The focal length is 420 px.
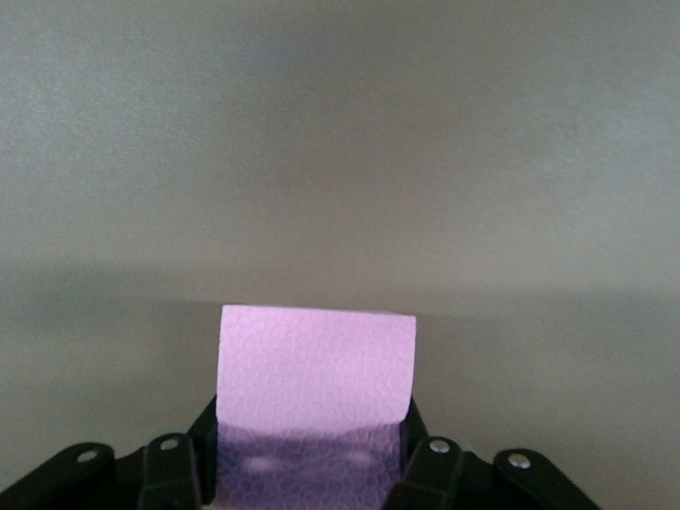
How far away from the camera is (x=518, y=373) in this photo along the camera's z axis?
0.198 m

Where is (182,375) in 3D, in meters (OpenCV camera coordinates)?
(-0.074, 0.057, 0.198)

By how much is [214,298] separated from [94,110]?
3.85 inches

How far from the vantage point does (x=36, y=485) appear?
0.311ft

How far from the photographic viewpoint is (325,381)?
0.126 metres

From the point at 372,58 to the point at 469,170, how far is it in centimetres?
6.5

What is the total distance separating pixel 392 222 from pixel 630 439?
156mm

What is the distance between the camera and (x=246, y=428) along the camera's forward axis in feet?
0.410

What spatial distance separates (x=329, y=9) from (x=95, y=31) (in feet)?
0.333

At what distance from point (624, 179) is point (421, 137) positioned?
0.094 meters

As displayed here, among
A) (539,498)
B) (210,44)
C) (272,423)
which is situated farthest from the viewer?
(210,44)

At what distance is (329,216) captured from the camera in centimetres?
19.0

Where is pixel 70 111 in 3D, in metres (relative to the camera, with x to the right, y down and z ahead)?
(-0.119, -0.063, 0.186)

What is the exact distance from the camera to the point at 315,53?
183 mm

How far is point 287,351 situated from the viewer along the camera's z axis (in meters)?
0.127

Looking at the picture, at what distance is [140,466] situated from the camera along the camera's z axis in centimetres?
11.0

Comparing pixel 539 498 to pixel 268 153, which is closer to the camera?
pixel 539 498

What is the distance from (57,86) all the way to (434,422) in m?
0.229

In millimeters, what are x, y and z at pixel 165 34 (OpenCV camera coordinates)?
(-76, -95, 182)

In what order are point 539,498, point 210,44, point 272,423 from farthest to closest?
point 210,44 → point 272,423 → point 539,498

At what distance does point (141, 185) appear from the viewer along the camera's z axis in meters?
0.189

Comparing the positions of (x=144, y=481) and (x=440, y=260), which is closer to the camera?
(x=144, y=481)

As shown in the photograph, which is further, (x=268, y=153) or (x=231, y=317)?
(x=268, y=153)
